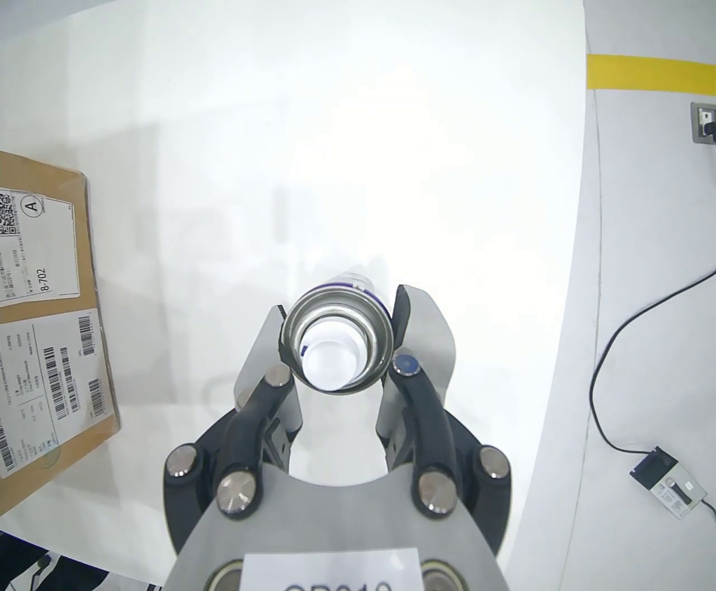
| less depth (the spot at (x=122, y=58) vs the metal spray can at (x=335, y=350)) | The metal spray can at (x=335, y=350) |
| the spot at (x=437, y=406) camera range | 3.0 inches |
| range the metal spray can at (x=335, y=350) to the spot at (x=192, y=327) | 7.6 inches |
